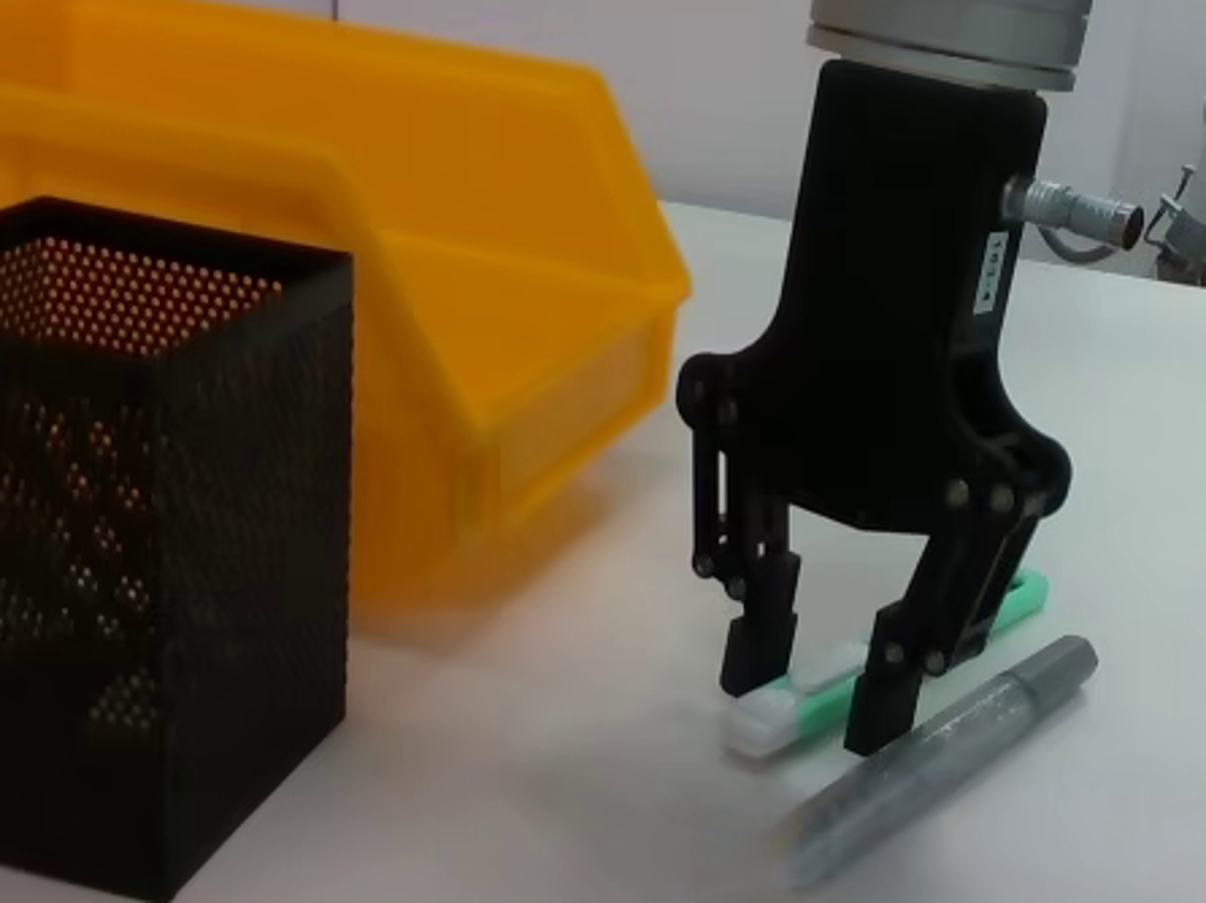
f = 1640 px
- Set the gripper width for the grey glittery glue stick: how wide is it (centimeters)? Return JSON.
- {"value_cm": 1.6}
- What's the straight distance from the grey glittery glue stick near x=942, y=769 over to the pen holder near x=144, y=539 (centimeters)? Return JSON.
- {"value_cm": 17.3}
- If you measured from the camera, would the grey glittery glue stick or the pen holder be closer? Return JSON.
- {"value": "pen holder"}
